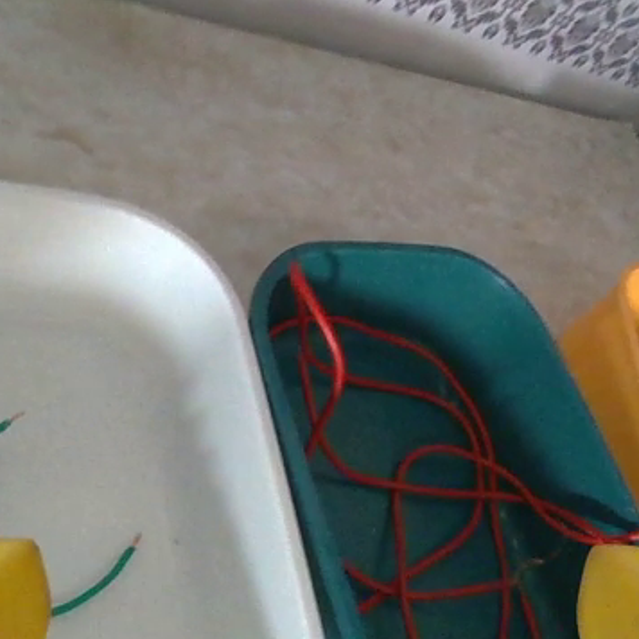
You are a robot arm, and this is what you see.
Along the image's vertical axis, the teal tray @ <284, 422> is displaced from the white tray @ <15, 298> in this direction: down.
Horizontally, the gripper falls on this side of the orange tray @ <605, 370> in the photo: left
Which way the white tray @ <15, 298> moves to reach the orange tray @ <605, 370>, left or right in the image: right.
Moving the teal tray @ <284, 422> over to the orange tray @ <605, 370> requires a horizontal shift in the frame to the right.
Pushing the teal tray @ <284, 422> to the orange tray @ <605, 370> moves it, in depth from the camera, farther
